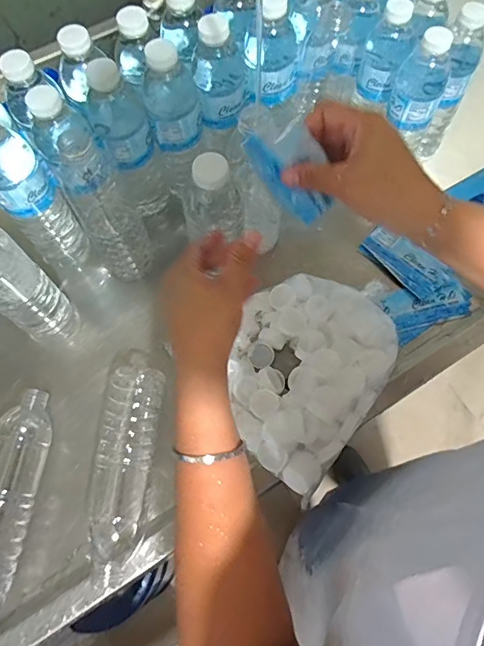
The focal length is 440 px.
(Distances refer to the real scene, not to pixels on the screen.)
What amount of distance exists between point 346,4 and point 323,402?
0.50 m

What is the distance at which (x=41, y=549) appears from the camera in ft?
1.55

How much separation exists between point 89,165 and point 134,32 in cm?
14.3

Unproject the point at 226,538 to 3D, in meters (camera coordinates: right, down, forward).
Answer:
(-0.011, 0.146, 0.298)

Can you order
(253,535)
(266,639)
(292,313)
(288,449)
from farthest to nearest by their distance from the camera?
(292,313)
(288,449)
(253,535)
(266,639)

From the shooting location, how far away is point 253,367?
1.664ft

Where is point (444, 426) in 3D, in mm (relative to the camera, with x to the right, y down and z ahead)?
(620, 315, 1352)

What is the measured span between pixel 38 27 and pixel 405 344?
0.68m

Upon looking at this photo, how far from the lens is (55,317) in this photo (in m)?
0.52

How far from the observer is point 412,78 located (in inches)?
21.20

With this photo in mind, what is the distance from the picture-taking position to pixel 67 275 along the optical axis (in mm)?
597

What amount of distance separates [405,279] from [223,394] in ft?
1.10

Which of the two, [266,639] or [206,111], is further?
[206,111]

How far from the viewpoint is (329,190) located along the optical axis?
1.098 feet

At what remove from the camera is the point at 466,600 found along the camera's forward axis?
0.17 meters

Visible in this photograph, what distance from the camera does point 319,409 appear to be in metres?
0.45

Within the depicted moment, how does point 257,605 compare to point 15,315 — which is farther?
point 15,315

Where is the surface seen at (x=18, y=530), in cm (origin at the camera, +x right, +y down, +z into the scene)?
(-22.3, 20.7, 44.0)

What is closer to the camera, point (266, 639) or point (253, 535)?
point (266, 639)

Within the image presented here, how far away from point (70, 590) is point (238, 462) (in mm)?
261

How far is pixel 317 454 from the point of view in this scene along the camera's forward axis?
45.9 centimetres

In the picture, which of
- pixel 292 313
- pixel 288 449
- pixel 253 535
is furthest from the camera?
pixel 292 313

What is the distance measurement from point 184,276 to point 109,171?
0.23m
